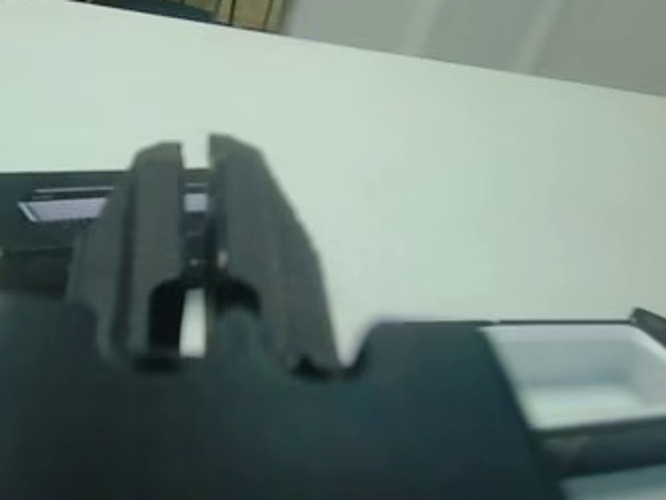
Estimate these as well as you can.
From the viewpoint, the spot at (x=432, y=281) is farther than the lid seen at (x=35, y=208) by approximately 9.9 cm.
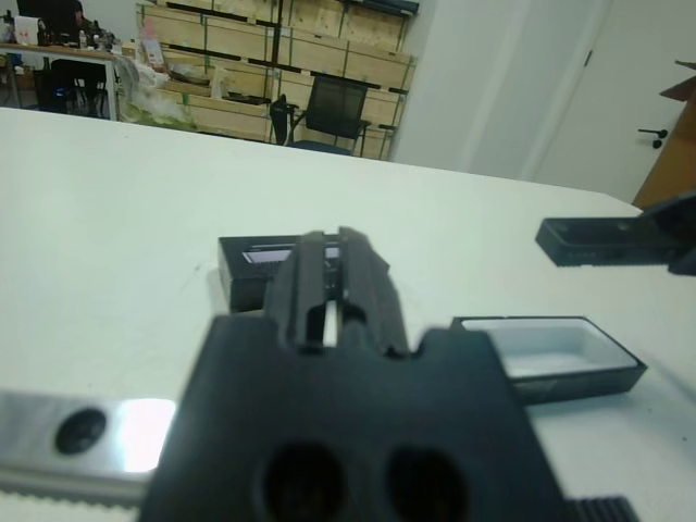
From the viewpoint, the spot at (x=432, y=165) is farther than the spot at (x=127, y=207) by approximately 248.1 cm.
